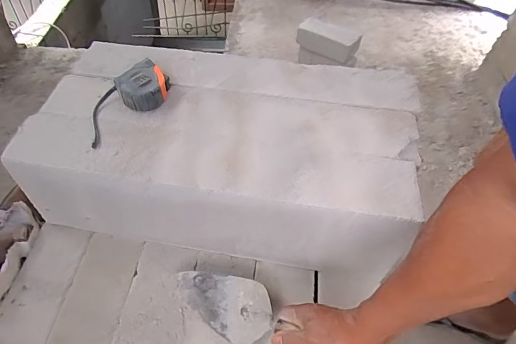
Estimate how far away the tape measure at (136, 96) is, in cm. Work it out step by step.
Opposite edges: (93, 127), (169, 77)
Physical span ≈ 14.4 cm
Apparent span = √((169 - 93)² + (127 - 77)²) = 91 px
Focal length ≈ 390 px
Depth = focal length × physical span / apparent span = 390 × 14.4 / 91 = 61.7 cm
